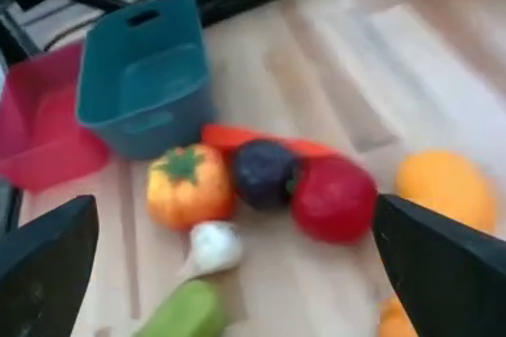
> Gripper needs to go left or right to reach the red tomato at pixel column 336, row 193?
Hmm, right.
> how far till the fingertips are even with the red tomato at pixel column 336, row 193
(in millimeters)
Close to 177 millimeters.
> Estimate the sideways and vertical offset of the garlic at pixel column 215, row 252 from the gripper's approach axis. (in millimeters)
You'd move 4 millimeters right and 142 millimeters down.
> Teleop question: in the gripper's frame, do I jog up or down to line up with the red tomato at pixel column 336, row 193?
Move the gripper down.
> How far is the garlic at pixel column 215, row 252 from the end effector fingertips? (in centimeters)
About 23.5 centimeters straight-line.
